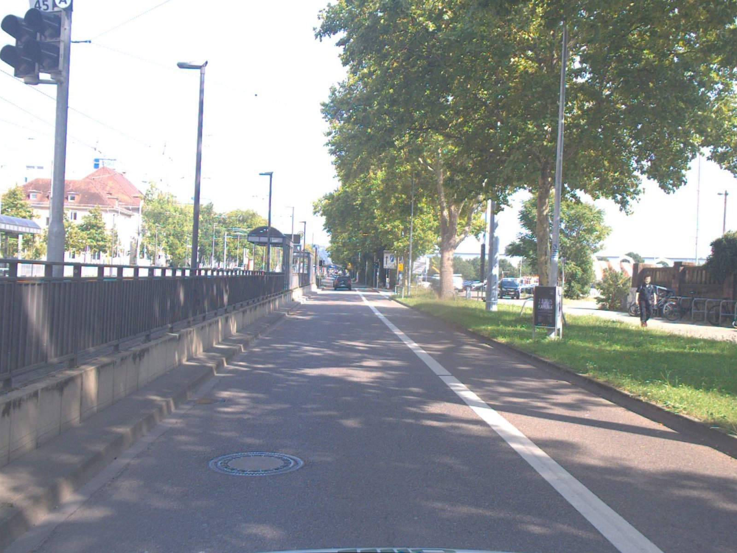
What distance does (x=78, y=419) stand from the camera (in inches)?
264

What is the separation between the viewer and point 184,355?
11400 millimetres

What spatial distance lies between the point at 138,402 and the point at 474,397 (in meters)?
4.16

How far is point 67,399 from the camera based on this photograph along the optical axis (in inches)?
255

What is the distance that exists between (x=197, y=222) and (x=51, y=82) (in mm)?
6696

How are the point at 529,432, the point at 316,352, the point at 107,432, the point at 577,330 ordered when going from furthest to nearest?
1. the point at 577,330
2. the point at 316,352
3. the point at 529,432
4. the point at 107,432

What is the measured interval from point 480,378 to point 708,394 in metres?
3.33

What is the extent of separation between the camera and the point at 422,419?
804cm

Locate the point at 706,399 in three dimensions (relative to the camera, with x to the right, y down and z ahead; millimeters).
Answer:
(3901, 1357, 8649)

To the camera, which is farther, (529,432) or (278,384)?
(278,384)

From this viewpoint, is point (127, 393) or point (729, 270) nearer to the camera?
point (127, 393)

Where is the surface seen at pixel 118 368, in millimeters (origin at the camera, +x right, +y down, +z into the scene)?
(-2656, 935, 7865)

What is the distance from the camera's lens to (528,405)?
8.99 meters

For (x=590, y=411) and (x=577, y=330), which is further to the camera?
(x=577, y=330)

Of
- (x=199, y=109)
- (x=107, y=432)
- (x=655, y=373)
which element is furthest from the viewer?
(x=199, y=109)

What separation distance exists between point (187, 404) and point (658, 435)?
5215mm

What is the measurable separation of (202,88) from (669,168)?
55.7 ft

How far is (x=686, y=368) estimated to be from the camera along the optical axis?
11.8 meters

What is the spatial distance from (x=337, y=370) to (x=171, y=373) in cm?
296

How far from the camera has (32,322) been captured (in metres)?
5.91

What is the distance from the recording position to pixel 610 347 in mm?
14740

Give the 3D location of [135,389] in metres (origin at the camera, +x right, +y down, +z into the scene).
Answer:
(-2.70, 1.25, 8.61)

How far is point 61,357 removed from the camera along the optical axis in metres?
6.53
